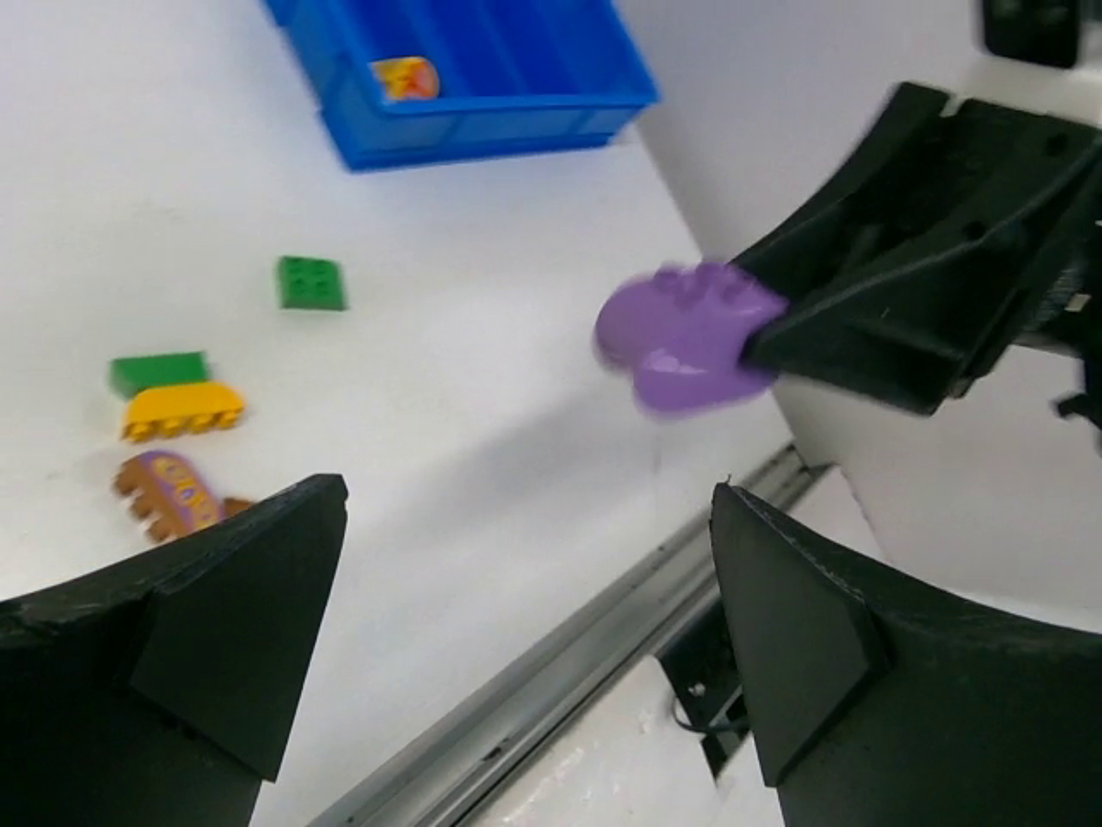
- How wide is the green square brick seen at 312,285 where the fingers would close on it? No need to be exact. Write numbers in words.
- forty-two millimetres
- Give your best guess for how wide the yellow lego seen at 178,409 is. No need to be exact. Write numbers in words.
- twenty-nine millimetres
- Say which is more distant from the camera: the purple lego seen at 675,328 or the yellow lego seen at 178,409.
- the yellow lego
